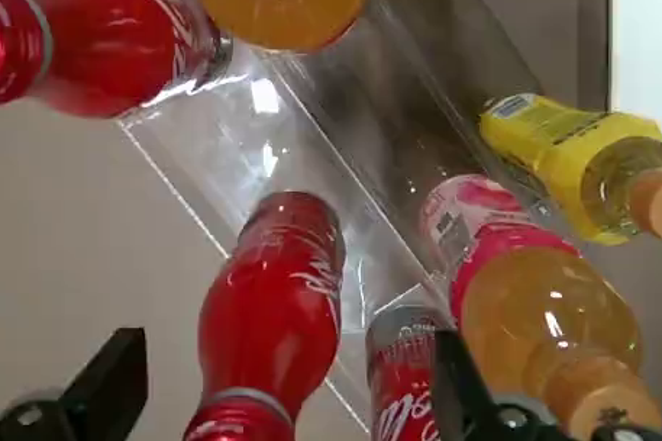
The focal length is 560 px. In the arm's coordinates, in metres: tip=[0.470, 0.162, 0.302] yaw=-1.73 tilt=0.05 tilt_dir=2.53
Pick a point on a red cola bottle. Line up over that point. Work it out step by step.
Red cola bottle: at (271, 306)
Going straight down, the gripper lands at: (301, 291)
Offset right in the picture ≈ -0.009 m
Offset up in the picture ≈ -0.001 m
Picture right, in the arm's axes = (cos(yaw), sin(yaw)) = (cos(-1.73), sin(-1.73)) = (-0.159, -0.987)
Picture up, in the arm's axes = (-sin(yaw), cos(yaw)) = (0.987, -0.159)
Move = offset right · picture right + offset up · picture up = -0.009 · (-0.159, -0.987) + (-0.001) · (0.987, -0.159) = (0.000, 0.009) m
Goal = tip + move = (0.470, 0.162) + (0.000, 0.009) = (0.470, 0.171) m
Distance to move = √(0.000² + 0.009²) = 0.009 m
Lined up before moving (within 0.02 m)? 0.009 < 0.02, so yes
